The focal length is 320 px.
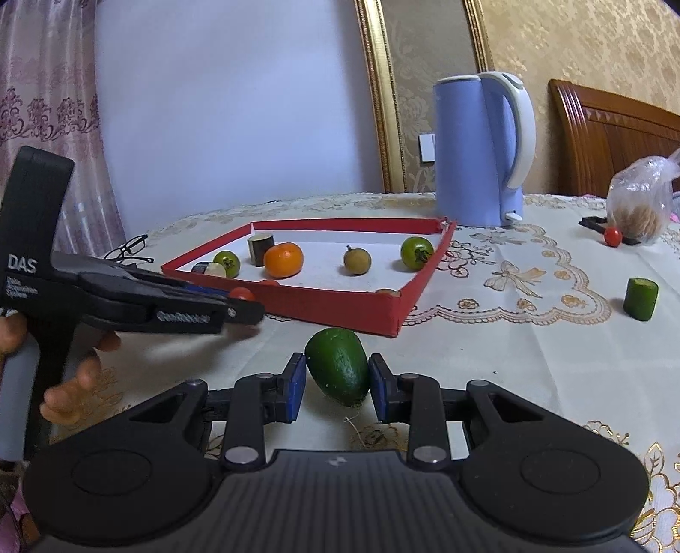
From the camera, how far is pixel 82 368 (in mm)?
135

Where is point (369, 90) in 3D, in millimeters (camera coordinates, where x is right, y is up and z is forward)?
(100, 630, 951)

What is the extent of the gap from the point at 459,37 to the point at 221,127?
0.898 meters

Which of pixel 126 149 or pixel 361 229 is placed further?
pixel 126 149

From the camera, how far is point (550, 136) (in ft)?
2.817

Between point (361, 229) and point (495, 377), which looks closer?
point (495, 377)

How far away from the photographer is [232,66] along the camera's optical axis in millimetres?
957

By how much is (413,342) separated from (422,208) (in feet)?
1.351

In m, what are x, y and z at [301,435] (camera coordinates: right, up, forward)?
(-0.021, -0.084, 0.155)

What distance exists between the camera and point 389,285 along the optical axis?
0.988ft

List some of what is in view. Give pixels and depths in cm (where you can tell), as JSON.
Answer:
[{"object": "small red tomato", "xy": [613, 237]}, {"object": "green avocado", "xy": [340, 369], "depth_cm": 12.8}, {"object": "plastic bag", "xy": [640, 209]}]

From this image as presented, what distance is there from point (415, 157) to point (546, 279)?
77.1 centimetres

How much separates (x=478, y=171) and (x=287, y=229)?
29.4cm

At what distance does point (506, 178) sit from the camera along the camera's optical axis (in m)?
0.394

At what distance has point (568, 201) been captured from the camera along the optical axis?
539 millimetres

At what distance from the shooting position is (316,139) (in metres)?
1.044

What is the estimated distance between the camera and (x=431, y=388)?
8.7 cm

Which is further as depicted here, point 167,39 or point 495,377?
point 167,39
